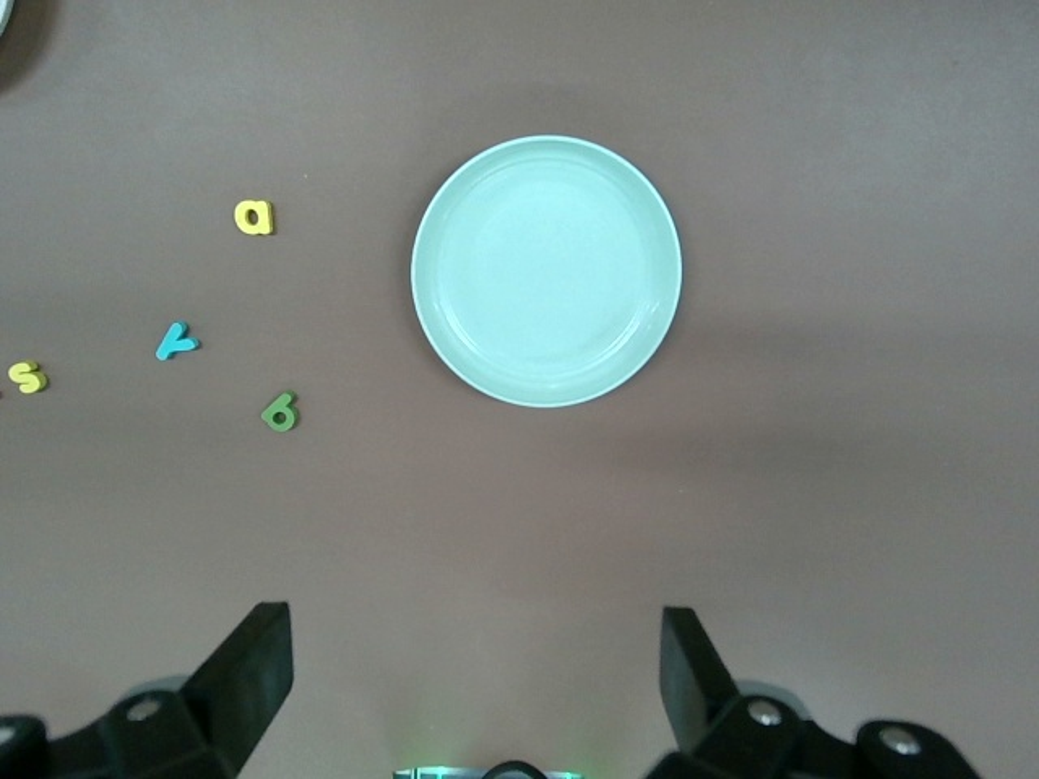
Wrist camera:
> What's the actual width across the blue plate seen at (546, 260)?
19.6 cm
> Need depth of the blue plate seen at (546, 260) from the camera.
47.7 cm
